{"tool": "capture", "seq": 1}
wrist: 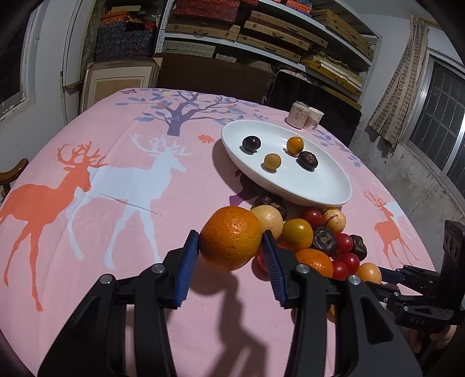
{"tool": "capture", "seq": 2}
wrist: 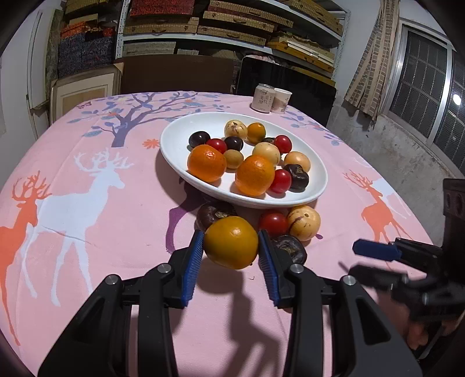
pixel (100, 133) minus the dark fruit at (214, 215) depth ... 102 millimeters
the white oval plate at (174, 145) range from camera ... 246 millimeters
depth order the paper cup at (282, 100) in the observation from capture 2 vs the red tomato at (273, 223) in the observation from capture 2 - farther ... the paper cup
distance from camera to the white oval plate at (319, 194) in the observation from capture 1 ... 273 millimeters
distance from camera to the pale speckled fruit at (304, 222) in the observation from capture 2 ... 167 millimeters
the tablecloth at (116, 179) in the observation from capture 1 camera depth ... 186 millimeters
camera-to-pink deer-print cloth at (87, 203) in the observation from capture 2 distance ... 158 millimeters
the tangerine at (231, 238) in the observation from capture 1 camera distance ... 98 millimeters
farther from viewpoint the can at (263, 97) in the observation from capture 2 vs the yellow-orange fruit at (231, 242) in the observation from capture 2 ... the can
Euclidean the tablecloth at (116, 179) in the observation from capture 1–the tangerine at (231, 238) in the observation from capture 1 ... 169 millimeters
